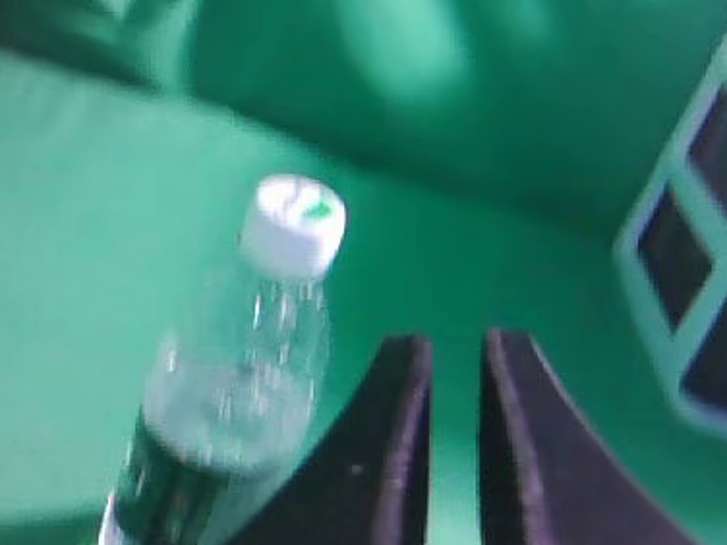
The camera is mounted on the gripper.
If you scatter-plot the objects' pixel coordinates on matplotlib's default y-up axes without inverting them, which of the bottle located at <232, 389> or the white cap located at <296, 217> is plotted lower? The white cap
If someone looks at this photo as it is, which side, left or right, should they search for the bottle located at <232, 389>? Left
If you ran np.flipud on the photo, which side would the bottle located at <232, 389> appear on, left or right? Left
